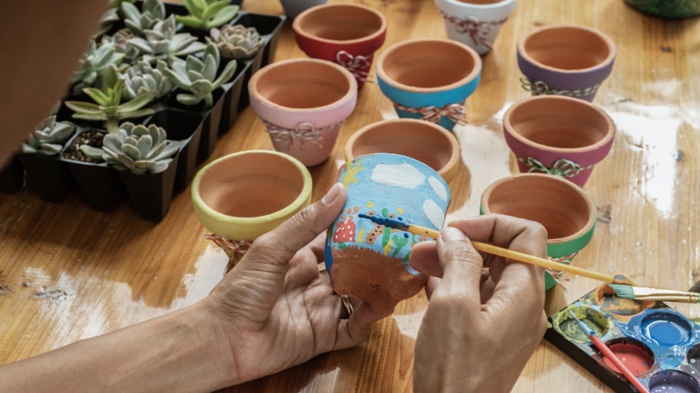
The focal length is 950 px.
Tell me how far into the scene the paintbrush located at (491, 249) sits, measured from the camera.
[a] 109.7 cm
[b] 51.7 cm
b
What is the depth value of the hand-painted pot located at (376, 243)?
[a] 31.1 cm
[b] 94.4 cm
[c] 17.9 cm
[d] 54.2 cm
d
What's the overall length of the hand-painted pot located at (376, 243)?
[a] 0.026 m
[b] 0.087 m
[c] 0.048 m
b
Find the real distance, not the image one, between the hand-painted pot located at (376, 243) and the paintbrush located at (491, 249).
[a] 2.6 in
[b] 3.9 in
a
